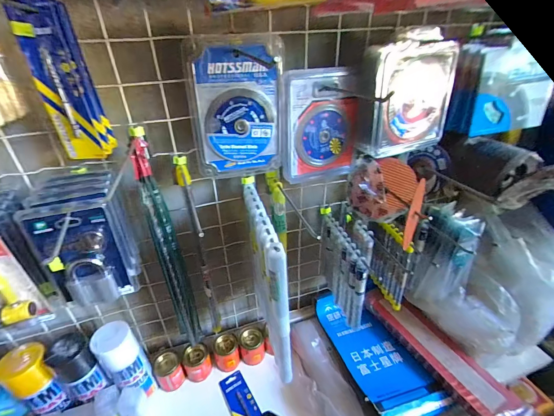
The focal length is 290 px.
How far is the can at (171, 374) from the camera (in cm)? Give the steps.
Endpoints: (161, 353), (175, 390)
True size ~ 8.4 cm
Apparent size = sqrt((175 - 161)**2 + (390 - 353)**2) = 40 px
Depth = focal length * true size / apparent size = 290 * 8.4 / 40 = 60.9 cm
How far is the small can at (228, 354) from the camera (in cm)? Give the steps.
Endpoints: (222, 333), (230, 371)
True size ~ 8.7 cm
Apparent size = sqrt((230 - 222)**2 + (371 - 333)**2) = 39 px
Depth = focal length * true size / apparent size = 290 * 8.7 / 39 = 64.7 cm
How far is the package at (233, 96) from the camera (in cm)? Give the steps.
Endpoints: (232, 34), (232, 177)
True size ~ 21.2 cm
Apparent size = 177 - 34 = 143 px
Depth = focal length * true size / apparent size = 290 * 21.2 / 143 = 43.0 cm
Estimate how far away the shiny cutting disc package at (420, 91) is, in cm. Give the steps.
Endpoints: (420, 27), (409, 151)
True size ~ 19.6 cm
Apparent size = sqrt((420 - 409)**2 + (151 - 27)**2) = 124 px
Depth = focal length * true size / apparent size = 290 * 19.6 / 124 = 45.8 cm
